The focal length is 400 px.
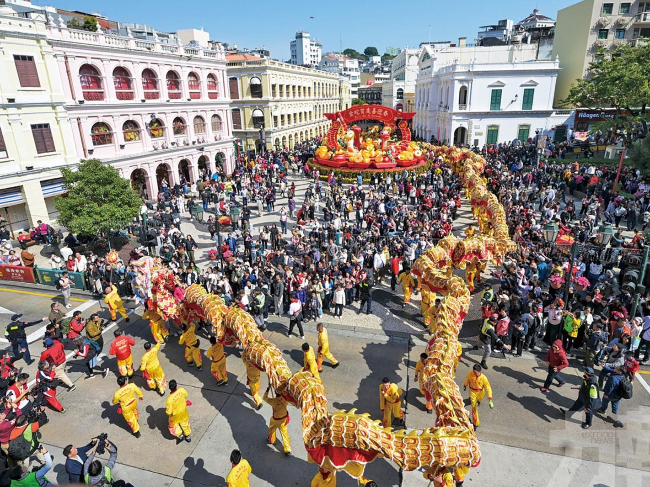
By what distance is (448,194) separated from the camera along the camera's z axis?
24969 mm

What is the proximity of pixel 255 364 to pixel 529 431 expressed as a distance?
6295 mm

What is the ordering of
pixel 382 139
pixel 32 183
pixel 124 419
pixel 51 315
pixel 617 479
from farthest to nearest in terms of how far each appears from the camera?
1. pixel 382 139
2. pixel 32 183
3. pixel 51 315
4. pixel 124 419
5. pixel 617 479

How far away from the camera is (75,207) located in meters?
19.2

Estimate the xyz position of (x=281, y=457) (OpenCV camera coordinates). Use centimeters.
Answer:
(-93, 453, 854)

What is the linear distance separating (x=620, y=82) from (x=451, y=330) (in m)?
33.4

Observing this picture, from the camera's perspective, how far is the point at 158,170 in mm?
33806

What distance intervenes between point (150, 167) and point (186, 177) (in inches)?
210

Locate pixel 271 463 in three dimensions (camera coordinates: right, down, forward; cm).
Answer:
(-111, 457, 840)

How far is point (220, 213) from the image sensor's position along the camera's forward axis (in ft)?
81.8

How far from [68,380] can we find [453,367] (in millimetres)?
9646

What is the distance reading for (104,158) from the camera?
2761 cm

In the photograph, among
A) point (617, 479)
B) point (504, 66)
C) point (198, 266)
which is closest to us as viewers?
point (617, 479)

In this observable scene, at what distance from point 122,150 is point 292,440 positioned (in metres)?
26.8

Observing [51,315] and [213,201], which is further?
[213,201]

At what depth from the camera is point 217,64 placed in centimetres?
3710

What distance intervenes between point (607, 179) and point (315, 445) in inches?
1147

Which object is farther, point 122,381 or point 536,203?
point 536,203

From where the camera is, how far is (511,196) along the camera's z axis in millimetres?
22988

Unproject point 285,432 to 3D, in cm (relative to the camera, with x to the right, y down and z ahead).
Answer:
(-83, 400, 853)

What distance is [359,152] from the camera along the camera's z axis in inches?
1357

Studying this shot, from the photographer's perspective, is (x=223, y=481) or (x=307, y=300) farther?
(x=307, y=300)

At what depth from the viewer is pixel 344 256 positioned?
16.6m
